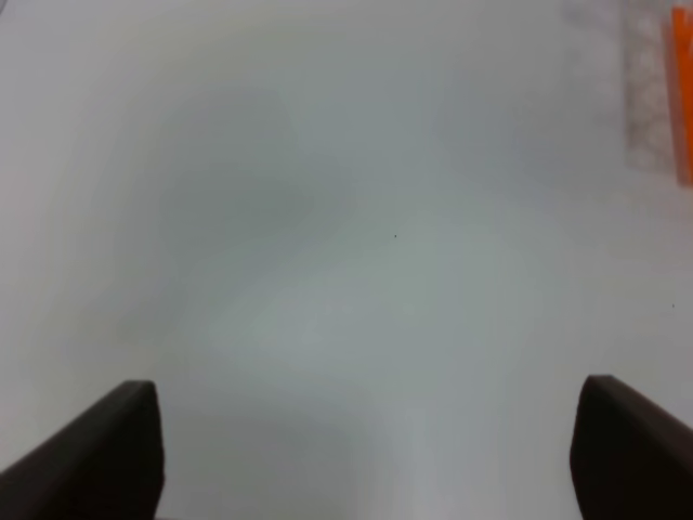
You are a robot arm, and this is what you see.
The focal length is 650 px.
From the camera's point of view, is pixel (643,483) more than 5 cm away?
yes
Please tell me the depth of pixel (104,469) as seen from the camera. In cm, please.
9.8 cm
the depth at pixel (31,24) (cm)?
44.0 cm
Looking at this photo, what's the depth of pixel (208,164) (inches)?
15.8 in
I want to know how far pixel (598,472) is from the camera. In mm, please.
113 mm
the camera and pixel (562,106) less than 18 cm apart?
no
